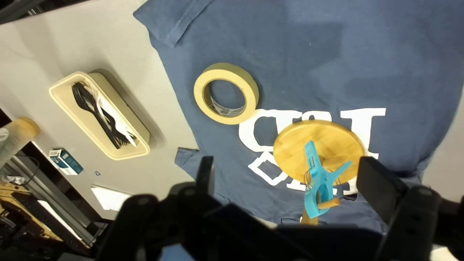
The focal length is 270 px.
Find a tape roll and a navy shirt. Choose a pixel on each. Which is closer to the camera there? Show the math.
Tape roll: at (223, 71), depth ≈ 42.9 cm
Navy shirt: at (353, 62), depth ≈ 37.8 cm
Compare the depths: 37.8 < 42.9
Closer: navy shirt
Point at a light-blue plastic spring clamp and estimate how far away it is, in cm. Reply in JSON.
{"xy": [323, 178], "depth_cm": 43.5}
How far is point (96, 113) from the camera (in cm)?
61.0
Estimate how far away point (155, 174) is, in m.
0.759
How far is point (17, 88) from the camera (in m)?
0.689
